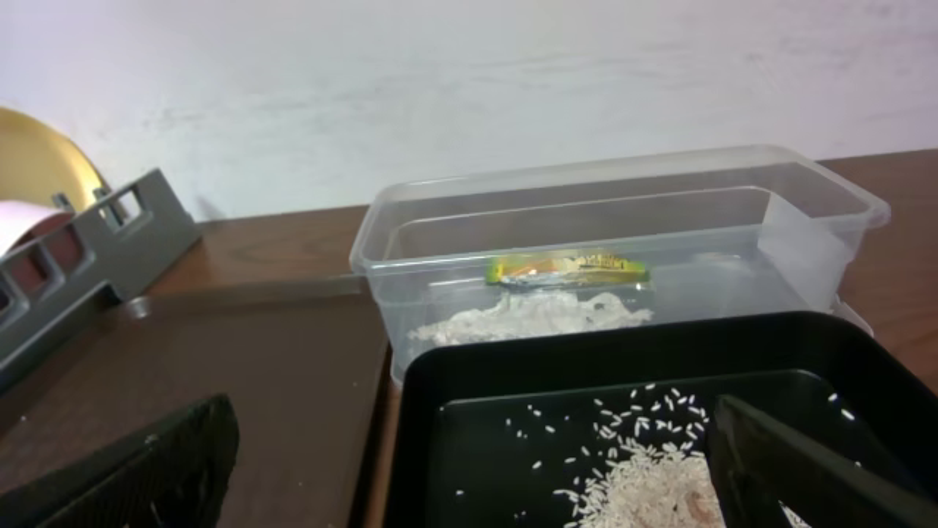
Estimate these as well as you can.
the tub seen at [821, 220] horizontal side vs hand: right
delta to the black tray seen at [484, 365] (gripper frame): 1.2 centimetres to the right, 11.9 centimetres down, 18.2 centimetres forward
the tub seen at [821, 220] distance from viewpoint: 26.2 centimetres
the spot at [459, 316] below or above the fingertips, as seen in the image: above
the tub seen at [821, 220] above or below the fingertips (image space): above
